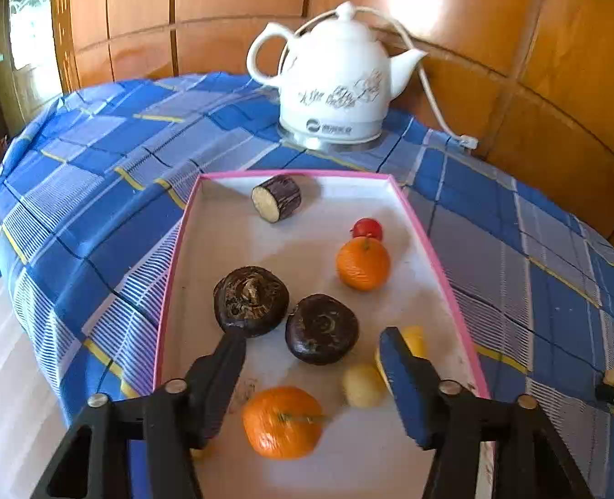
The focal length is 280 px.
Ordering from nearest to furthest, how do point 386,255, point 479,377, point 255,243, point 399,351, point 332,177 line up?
1. point 399,351
2. point 479,377
3. point 386,255
4. point 255,243
5. point 332,177

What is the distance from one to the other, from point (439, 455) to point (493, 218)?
33.2 centimetres

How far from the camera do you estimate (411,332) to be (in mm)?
149

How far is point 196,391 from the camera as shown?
0.228 ft

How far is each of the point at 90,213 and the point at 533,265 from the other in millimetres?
501

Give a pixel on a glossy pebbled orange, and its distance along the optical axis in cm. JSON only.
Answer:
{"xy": [362, 264], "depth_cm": 18.4}

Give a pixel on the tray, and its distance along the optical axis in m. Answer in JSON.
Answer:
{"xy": [431, 253], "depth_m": 0.199}

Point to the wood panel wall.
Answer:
(564, 54)

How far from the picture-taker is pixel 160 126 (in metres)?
0.38

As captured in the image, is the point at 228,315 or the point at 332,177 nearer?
the point at 228,315

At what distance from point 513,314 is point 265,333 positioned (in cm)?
22.4

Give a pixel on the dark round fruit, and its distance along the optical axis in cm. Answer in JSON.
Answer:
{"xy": [321, 329], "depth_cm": 15.6}

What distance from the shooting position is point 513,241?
275 mm

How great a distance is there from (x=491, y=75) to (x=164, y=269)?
0.53m

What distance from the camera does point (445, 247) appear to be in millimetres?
247

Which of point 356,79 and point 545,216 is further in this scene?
point 545,216

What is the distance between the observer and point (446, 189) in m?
0.32

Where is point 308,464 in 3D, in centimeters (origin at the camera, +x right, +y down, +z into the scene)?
(0.0, 12.0, 12.3)

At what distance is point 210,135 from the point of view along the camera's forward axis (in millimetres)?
337

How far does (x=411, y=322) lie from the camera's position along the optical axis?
7.45 inches

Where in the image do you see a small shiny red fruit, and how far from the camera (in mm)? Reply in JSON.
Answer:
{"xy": [366, 227], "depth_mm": 219}

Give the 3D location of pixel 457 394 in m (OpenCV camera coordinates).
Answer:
(0.046, 0.044, 0.068)

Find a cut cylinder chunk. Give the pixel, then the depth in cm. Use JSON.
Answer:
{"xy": [276, 198], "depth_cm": 22.1}
